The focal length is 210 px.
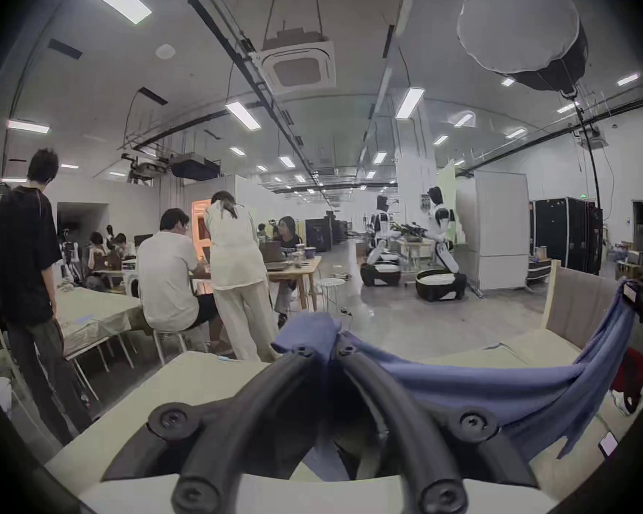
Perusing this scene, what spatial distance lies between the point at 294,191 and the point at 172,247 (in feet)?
22.023

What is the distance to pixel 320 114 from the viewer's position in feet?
17.565

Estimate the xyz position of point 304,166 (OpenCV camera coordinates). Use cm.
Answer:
(-61.2, -333.6, 721.6)

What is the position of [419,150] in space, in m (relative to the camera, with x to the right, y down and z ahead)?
(2.708, -2.922, 4.837)

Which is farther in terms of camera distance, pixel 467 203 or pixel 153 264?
pixel 467 203

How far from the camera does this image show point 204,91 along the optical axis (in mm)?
3194

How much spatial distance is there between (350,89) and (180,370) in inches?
243.81

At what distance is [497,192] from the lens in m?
2.129

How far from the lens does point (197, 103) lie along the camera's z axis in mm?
3515

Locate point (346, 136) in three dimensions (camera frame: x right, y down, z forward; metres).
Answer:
(0.877, -4.156, 6.418)

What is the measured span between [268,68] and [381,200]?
273.2 cm

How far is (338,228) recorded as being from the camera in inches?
283.48

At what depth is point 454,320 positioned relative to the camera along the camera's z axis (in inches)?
75.41

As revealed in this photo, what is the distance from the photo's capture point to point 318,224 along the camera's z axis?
728.9cm

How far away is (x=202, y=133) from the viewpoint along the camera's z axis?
17.197 ft

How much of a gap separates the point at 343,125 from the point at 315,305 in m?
6.108

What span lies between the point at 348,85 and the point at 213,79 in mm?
3242

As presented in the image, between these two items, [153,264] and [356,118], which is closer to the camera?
[153,264]

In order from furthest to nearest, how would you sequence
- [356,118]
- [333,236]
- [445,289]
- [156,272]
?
1. [333,236]
2. [356,118]
3. [445,289]
4. [156,272]

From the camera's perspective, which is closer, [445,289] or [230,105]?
[445,289]

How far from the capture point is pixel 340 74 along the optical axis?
361.9 cm

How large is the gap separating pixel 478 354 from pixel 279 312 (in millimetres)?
1941

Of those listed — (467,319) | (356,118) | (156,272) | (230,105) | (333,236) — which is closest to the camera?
(156,272)
